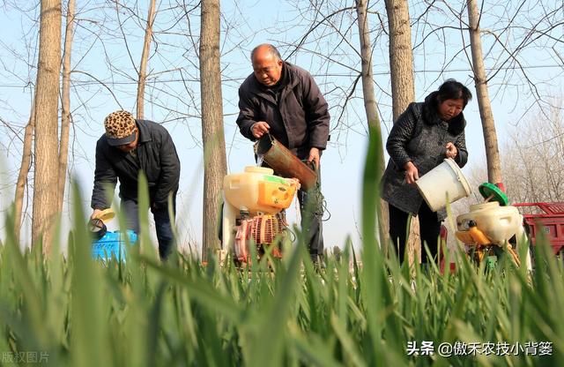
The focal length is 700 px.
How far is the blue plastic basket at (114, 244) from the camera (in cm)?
524.6
